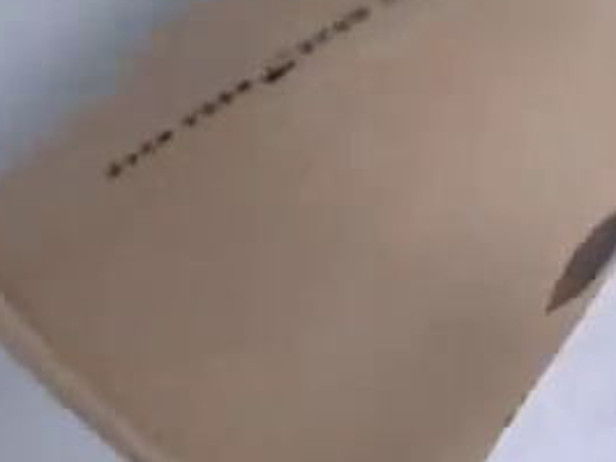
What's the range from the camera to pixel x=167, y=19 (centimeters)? 15.1 centimeters
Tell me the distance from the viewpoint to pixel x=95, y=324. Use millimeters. 104 millimeters
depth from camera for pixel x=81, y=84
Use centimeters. 15.2 centimeters
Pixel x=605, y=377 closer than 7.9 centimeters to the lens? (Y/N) N
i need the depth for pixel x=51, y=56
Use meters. 0.152 meters
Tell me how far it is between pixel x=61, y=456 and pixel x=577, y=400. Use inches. 3.1 inches
